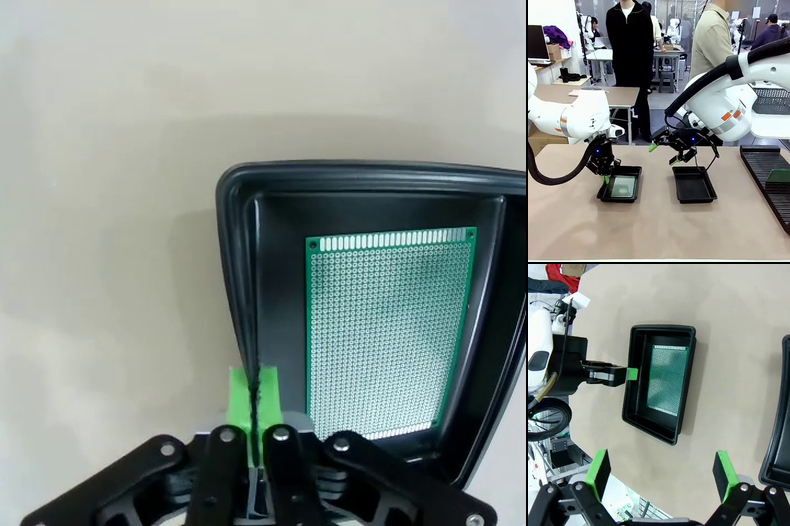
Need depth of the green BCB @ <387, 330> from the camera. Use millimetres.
177 mm.

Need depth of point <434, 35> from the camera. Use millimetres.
131 mm.

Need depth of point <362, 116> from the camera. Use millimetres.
142 mm.

